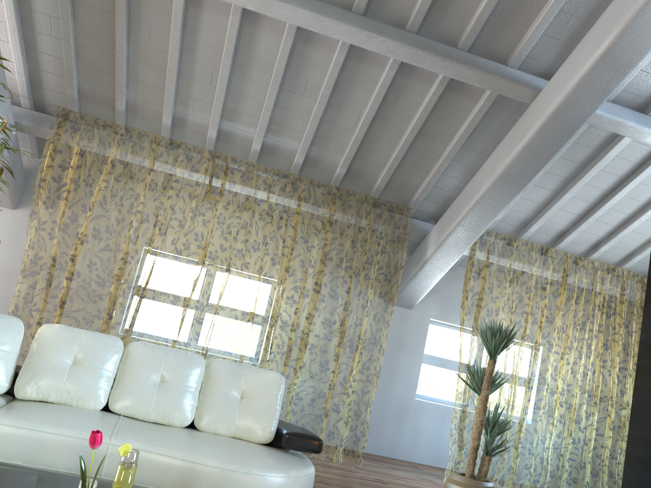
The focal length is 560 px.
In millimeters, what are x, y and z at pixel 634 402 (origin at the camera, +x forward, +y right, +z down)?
(4692, 2574, 1320)

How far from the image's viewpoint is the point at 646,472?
4.40m

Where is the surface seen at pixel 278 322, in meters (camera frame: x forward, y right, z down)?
(10.66, -0.88, 1.48)

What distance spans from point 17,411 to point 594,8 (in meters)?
4.39

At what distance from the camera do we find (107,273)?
35.6 feet

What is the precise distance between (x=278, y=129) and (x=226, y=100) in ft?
1.77

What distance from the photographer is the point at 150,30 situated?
14.9ft

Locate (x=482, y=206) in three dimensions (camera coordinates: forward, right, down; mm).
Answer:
(4958, 1378, -327)

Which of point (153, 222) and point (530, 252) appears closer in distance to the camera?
point (153, 222)

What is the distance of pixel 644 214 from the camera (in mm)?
5574

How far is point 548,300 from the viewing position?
489 inches

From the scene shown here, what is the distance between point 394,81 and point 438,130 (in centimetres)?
67

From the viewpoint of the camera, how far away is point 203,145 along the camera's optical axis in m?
5.51

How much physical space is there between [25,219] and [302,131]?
9.79 ft

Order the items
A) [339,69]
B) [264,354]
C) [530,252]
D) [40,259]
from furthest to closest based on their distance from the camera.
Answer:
[264,354], [530,252], [40,259], [339,69]

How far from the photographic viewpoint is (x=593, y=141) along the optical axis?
4.98 metres

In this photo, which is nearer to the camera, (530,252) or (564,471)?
(530,252)

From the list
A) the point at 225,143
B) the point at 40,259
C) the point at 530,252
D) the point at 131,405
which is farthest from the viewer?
the point at 530,252

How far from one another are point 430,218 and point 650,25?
9.61 ft

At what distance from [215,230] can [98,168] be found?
274 cm

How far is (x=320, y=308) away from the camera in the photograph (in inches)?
438

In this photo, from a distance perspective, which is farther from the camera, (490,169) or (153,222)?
(153,222)

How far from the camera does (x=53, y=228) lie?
1105 cm
